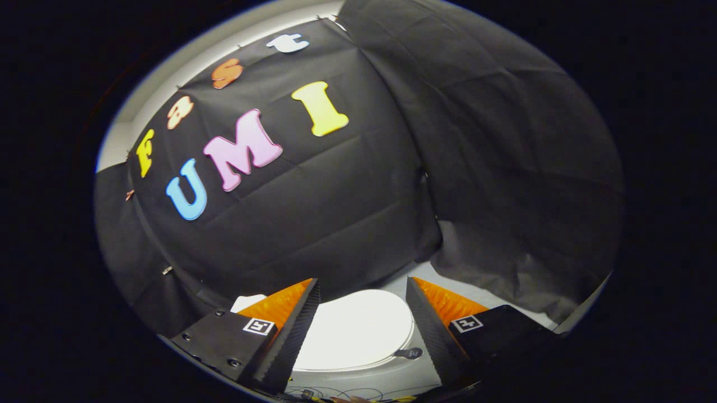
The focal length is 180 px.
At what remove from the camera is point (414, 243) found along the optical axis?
1032mm

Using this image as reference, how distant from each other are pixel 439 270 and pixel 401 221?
558 mm

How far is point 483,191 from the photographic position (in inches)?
24.32

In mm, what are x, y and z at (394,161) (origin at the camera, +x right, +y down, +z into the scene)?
(147, -237, 831)

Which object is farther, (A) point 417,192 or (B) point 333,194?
(A) point 417,192

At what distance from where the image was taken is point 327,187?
2.605ft

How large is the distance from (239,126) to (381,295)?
102.0 cm

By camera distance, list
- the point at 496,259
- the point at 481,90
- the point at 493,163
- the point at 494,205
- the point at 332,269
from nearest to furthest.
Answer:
1. the point at 481,90
2. the point at 493,163
3. the point at 494,205
4. the point at 496,259
5. the point at 332,269

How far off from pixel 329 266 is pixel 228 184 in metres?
0.720

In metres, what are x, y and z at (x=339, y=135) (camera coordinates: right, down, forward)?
(-0.105, -0.349, 0.730)

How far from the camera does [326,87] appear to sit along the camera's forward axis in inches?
25.11

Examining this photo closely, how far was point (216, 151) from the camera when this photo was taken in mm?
611

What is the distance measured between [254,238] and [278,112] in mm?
707

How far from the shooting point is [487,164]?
534 millimetres

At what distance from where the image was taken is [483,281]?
0.765m

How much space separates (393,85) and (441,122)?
11.36 inches

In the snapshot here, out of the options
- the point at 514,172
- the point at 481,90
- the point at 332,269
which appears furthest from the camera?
the point at 332,269

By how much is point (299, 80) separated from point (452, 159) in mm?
809

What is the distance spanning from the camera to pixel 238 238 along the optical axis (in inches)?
29.90

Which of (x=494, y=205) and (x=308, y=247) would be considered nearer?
(x=494, y=205)

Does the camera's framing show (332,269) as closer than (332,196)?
No

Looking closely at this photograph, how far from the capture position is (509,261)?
61.3 centimetres

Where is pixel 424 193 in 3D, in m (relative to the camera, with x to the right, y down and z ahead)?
(0.338, -0.069, 0.958)
